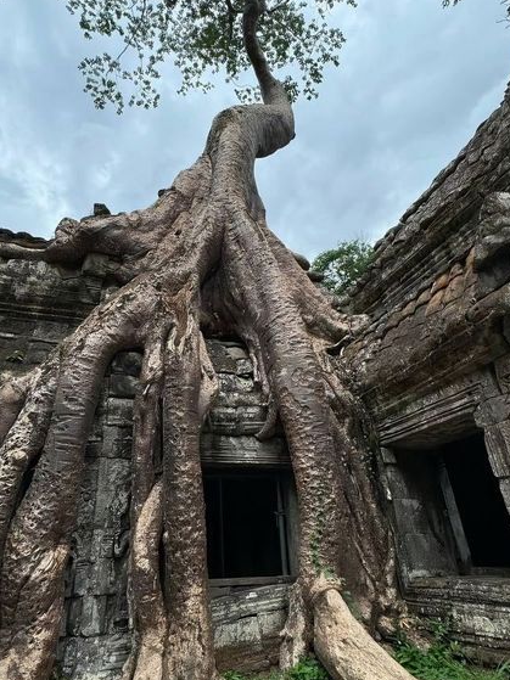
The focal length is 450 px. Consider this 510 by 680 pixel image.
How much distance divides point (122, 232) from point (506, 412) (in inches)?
155

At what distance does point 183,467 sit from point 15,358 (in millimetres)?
2237

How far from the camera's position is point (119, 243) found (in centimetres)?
479

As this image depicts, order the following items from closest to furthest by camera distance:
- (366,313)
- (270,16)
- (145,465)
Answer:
(145,465) < (366,313) < (270,16)

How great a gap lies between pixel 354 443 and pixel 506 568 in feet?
4.67

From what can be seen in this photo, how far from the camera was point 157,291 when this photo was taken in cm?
399

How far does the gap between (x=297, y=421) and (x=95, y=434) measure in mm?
1601

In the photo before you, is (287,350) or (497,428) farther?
(287,350)

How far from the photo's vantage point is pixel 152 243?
16.1 ft

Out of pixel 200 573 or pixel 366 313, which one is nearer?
pixel 200 573

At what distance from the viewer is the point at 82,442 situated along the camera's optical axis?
3105 mm

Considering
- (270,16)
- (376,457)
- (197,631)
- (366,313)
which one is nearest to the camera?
(197,631)

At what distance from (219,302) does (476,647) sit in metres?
3.42

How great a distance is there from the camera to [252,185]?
610 cm

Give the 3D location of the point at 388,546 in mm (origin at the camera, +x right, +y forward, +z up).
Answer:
(989, 3502, -1540)

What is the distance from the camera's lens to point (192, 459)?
3.18 m

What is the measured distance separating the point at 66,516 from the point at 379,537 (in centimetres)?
226

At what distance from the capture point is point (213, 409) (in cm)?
390

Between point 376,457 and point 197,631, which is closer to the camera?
point 197,631

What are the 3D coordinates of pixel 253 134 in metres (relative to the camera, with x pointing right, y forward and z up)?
(-0.04, 6.49, 3.06)

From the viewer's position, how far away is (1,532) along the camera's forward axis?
108 inches

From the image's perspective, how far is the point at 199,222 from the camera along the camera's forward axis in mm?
4797

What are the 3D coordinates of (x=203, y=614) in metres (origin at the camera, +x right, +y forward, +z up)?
(-0.32, 2.78, -1.65)
